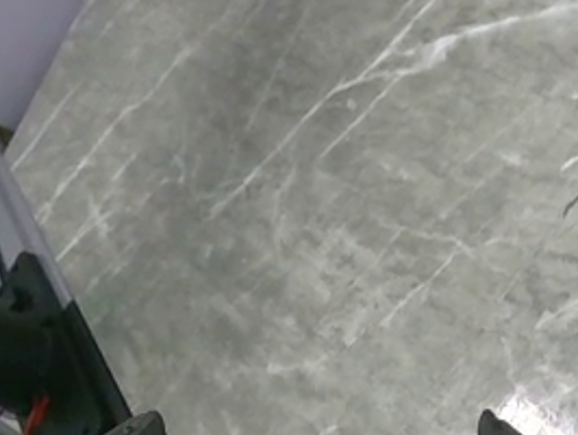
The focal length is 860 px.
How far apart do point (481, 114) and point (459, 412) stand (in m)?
0.13

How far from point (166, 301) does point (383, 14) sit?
0.20 meters

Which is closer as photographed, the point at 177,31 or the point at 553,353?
the point at 553,353

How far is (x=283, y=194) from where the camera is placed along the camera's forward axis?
0.46m

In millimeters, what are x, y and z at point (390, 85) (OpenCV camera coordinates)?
(49, -63, 422)

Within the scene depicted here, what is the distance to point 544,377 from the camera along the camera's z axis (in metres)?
0.31

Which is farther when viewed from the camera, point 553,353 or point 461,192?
point 461,192

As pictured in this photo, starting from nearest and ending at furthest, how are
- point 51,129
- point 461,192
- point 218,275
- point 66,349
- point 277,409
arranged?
point 461,192
point 277,409
point 218,275
point 66,349
point 51,129

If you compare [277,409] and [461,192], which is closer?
[461,192]

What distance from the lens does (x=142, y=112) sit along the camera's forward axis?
0.60m

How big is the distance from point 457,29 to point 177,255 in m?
0.21

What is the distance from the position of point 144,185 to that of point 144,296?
7.9cm

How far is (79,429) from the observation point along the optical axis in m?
0.52

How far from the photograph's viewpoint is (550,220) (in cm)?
32.7

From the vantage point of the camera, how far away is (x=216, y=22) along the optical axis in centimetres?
56.1

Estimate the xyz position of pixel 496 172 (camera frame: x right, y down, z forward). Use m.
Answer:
(0.086, -0.018, 0.355)

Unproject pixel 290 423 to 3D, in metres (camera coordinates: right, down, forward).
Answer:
(0.000, 0.097, 0.397)

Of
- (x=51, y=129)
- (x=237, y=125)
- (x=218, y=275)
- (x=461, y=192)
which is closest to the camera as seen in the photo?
(x=461, y=192)

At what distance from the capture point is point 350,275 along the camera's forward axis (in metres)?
0.40

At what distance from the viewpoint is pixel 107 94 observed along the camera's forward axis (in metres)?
0.64

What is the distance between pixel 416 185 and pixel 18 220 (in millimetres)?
403

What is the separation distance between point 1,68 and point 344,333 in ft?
1.65

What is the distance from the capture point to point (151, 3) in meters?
0.64
